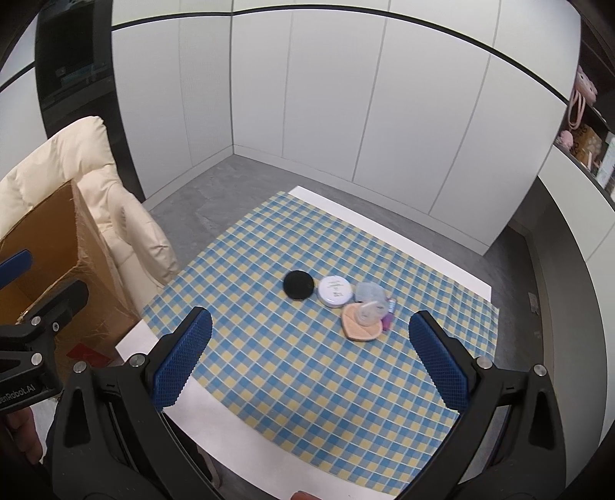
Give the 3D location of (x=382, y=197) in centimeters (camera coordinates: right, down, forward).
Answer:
(41.3, -25.3, 127.4)

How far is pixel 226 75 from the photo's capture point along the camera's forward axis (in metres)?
1.134

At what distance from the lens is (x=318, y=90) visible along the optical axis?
3.363ft

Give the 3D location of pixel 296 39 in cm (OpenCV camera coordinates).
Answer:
(-6.0, -102.1, 86.3)

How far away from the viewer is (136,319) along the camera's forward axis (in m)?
0.309

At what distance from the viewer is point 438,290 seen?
411mm

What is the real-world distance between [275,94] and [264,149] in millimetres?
398

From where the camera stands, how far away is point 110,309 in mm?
247

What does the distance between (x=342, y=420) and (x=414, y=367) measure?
0.461 ft

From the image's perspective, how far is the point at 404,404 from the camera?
0.876 ft

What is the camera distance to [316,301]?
0.379 meters

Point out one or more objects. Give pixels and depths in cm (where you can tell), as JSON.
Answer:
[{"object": "clear lidded container", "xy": [367, 292]}, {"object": "peach heart-shaped case", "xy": [359, 327], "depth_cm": 33.6}, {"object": "checkered cloth", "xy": [308, 365], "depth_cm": 30.5}]

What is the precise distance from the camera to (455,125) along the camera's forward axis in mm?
816

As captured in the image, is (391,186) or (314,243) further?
(391,186)

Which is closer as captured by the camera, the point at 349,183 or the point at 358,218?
the point at 358,218

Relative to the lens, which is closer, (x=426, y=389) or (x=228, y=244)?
(x=426, y=389)

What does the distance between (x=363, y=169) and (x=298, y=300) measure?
102.5 cm

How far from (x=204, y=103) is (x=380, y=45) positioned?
3.318 ft
